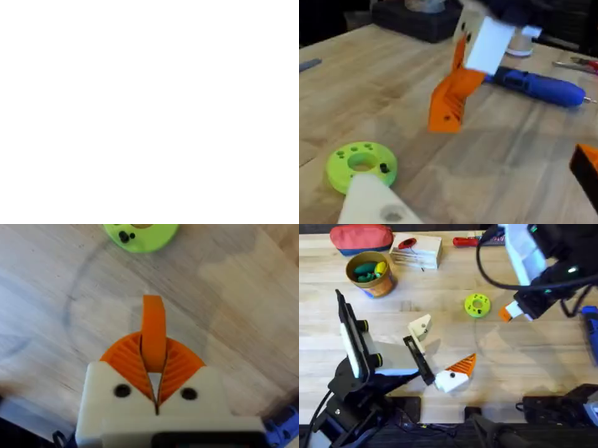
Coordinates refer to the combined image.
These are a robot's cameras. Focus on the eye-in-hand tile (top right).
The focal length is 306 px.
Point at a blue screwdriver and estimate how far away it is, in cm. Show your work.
Position in the image: (540, 86)
Opposite edges: (532, 98), (538, 74)
Size in the image = √((538 − 532)² + (98 − 74)²) = 25 px
Actual size ≈ 4.7 cm
Depth = focal length × actual size / size in the image = 306 × 4.7 / 25 = 57.5 cm
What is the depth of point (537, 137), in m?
0.506
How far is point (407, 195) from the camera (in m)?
0.378
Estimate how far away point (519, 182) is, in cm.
41.6
